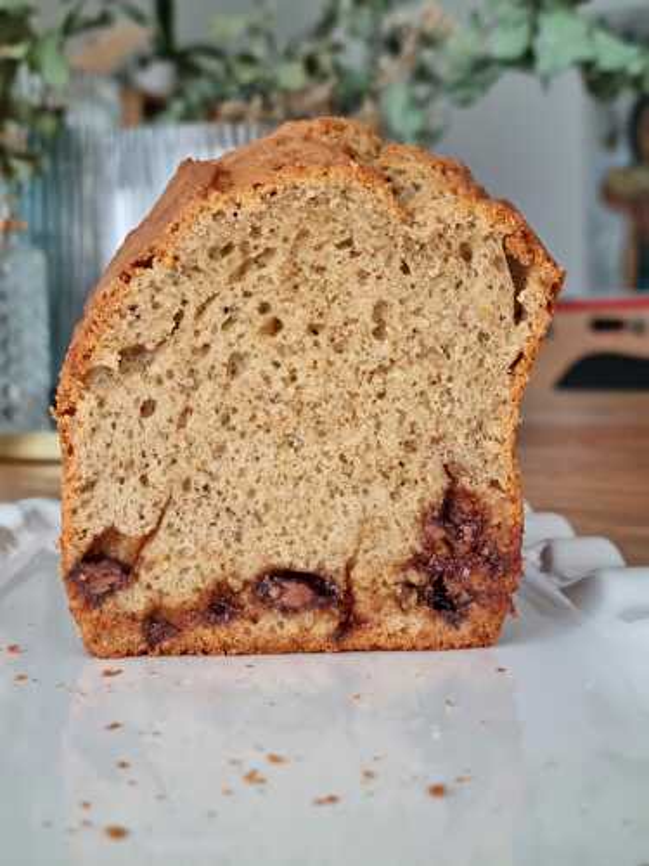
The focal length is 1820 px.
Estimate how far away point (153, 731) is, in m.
0.311
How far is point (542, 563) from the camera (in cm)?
41.0
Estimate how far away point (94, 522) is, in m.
0.356
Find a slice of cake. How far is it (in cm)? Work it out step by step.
Pixel: (302, 406)
Opposite edges: (182, 650), (426, 156)
Apparent span = sqrt((426 - 182)^2 + (650 - 156)^2) = 551 px
Real span ≈ 10.8 cm
Distance = focal length * real span / apparent span = 1820 * 10.8 / 551 = 35.7 cm
